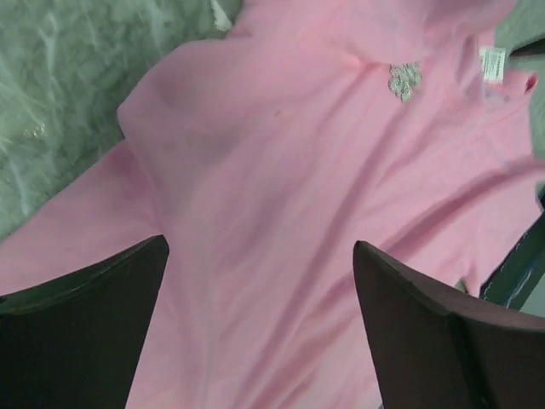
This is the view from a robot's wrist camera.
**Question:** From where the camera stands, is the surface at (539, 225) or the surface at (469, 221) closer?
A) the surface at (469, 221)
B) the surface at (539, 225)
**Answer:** A

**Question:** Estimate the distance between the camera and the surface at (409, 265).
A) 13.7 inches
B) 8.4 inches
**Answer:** A

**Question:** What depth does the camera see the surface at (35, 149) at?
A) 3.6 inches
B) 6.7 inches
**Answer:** B

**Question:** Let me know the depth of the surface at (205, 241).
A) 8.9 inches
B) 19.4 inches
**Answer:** A

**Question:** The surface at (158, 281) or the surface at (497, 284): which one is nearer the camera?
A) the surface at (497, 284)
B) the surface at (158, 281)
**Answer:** B

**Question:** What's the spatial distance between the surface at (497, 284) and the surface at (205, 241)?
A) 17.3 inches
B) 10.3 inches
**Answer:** A

